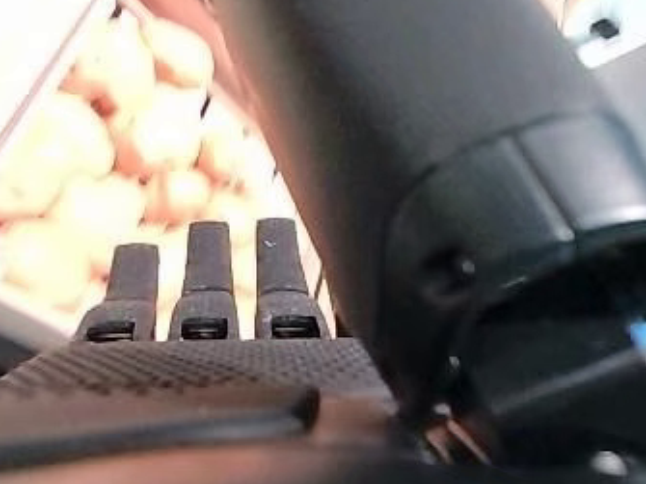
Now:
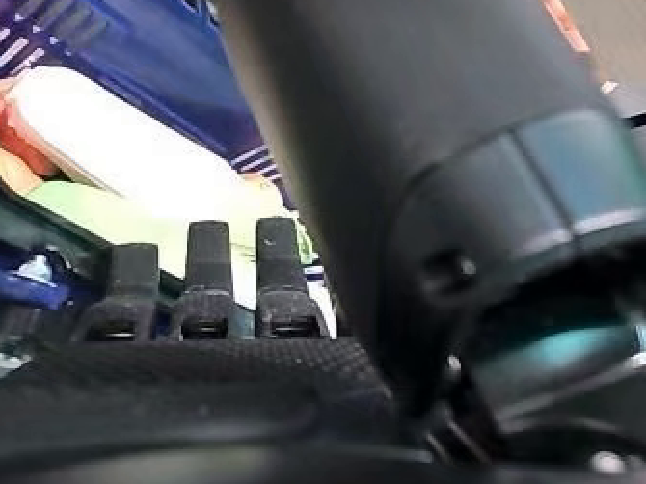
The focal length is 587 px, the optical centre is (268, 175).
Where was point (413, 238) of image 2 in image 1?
on the gripper
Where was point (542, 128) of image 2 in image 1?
on the gripper
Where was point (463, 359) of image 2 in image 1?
on the gripper
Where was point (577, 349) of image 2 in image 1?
moved
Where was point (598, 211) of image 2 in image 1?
on the gripper
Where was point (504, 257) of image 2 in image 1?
on the gripper
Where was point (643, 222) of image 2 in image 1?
on the gripper
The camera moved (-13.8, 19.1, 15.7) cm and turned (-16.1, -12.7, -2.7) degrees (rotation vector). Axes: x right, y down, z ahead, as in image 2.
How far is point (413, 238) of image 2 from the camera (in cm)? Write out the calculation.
Match in image 1: it moves with the camera, so can't triangulate
Depth by eye: about 4.9 cm
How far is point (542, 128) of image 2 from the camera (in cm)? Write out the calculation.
Match in image 1: it moves with the camera, so can't triangulate
Depth by eye: about 4.9 cm
